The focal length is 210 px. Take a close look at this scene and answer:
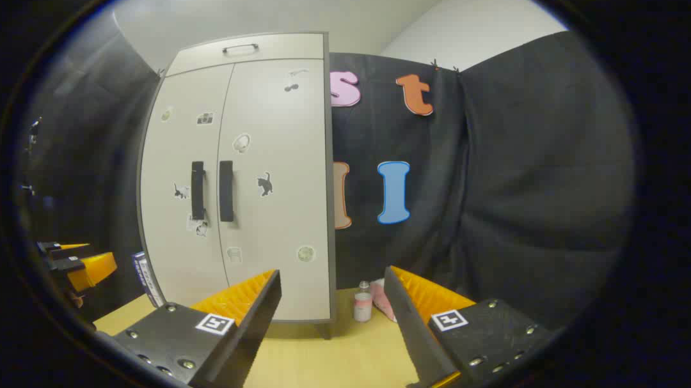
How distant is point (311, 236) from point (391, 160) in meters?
0.58

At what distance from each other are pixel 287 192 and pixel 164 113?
0.45 metres

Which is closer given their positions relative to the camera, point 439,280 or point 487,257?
point 487,257

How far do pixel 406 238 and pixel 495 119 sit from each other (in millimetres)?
800

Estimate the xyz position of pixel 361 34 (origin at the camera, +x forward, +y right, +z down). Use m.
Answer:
(1.588, 0.220, -1.975)

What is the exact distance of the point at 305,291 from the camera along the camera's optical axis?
0.46 metres

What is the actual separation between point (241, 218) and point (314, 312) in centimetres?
34.0

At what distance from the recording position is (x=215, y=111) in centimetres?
39.8

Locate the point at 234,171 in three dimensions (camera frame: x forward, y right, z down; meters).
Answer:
(0.413, -0.250, -0.056)

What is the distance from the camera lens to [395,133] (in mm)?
878

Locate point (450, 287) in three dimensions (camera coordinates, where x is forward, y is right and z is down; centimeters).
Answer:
(99.0, 63.6, 63.9)

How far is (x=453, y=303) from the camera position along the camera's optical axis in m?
0.09

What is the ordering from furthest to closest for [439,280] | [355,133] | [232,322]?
[439,280], [355,133], [232,322]

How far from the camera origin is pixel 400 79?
86.6 cm

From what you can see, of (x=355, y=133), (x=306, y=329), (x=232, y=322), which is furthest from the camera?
(x=355, y=133)

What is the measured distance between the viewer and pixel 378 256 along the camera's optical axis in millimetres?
924

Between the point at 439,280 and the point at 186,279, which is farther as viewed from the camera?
the point at 439,280

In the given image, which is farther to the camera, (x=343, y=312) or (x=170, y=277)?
(x=343, y=312)

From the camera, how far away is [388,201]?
0.90 meters

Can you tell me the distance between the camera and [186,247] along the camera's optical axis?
1.260 feet

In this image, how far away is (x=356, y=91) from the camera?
0.85 m

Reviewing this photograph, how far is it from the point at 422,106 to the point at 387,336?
111.9cm

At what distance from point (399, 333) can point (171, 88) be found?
1153mm
